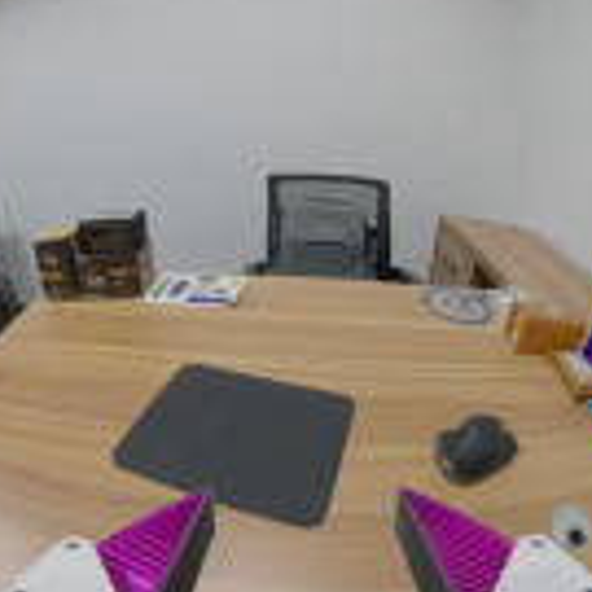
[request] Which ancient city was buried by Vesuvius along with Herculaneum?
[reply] Pompeii
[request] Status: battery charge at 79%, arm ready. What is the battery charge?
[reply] 79%
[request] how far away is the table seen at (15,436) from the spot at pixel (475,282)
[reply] Around 1283mm
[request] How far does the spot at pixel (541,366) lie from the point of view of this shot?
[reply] Around 577mm
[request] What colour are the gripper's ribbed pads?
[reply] Magenta
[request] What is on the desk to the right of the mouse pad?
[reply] A computer mouse
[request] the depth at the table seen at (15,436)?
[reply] Around 393mm
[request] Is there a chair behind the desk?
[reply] Yes, there is a chair behind the desk.
